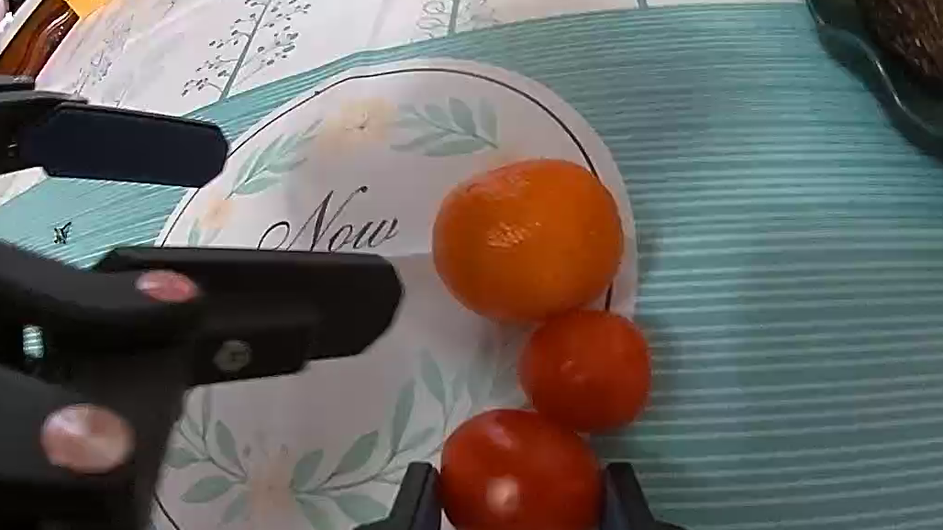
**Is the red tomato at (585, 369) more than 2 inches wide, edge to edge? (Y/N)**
N.

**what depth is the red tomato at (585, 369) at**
12 centimeters.

